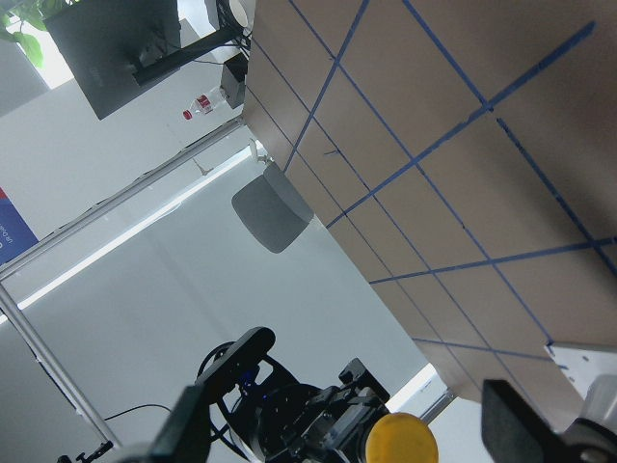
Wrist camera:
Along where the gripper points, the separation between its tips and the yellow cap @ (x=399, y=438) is 4.1 in.
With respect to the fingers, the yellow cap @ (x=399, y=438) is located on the right.
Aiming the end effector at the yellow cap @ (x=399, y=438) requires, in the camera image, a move down.
